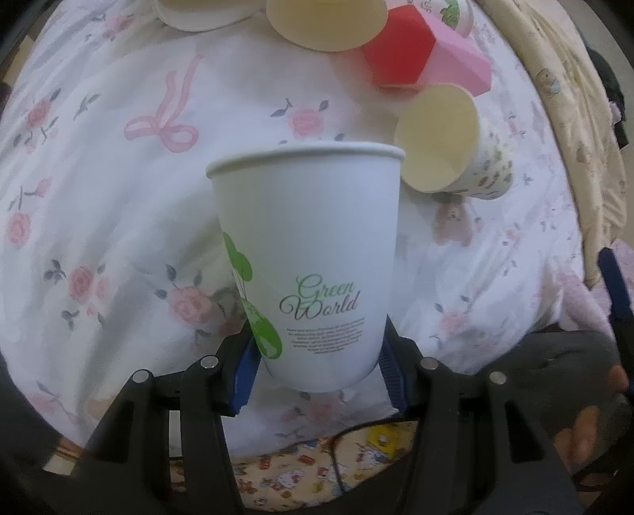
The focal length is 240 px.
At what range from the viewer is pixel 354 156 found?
56 millimetres

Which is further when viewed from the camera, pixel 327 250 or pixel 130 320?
pixel 130 320

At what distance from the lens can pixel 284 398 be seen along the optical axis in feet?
0.41

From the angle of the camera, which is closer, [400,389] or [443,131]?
[400,389]

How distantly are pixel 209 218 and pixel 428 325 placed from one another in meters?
0.15

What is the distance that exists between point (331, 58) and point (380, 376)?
21.6 cm

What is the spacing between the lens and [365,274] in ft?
0.23

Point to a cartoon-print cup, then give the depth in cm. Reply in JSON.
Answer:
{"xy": [455, 143], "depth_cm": 10.4}

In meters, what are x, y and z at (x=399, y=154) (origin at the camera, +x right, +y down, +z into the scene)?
(0.023, -0.029, 0.064)

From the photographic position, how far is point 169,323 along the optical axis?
10.6 centimetres

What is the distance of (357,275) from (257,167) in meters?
0.04

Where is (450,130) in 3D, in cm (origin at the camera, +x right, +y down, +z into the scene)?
(7.1, -6.7, 10.6)

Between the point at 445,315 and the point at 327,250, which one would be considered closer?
the point at 327,250

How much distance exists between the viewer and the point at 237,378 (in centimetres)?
7.4

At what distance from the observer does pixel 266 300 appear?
7.2 centimetres

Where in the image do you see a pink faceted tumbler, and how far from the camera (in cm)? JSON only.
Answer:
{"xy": [428, 59], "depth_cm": 9.5}

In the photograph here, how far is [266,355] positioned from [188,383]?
32 millimetres

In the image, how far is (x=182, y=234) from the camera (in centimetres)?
10.9

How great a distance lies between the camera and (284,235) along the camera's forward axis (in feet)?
0.20
